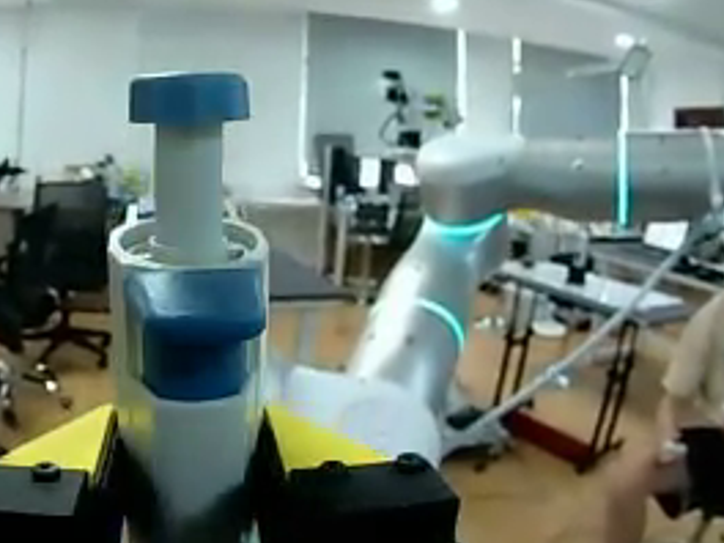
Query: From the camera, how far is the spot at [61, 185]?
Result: 3.015 m.
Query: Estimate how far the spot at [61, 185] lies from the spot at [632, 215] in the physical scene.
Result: 3.183 m.
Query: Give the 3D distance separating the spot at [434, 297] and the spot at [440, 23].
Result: 5.488 m.
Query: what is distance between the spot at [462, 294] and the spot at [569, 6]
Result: 4.652 m.
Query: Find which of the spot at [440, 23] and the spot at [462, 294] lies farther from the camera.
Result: The spot at [440, 23].
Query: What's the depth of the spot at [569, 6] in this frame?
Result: 4.353 m.
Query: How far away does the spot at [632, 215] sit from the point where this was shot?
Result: 0.596 m.
